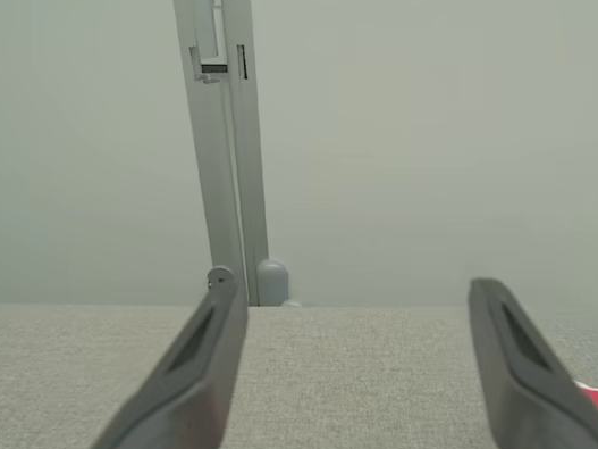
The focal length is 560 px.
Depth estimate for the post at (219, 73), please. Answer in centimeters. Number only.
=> 57.2
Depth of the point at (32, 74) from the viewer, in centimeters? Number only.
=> 58.5
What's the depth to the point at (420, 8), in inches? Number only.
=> 20.8
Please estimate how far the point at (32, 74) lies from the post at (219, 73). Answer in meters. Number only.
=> 0.189
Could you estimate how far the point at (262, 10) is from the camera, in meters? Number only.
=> 0.546
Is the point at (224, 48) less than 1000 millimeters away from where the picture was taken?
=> yes
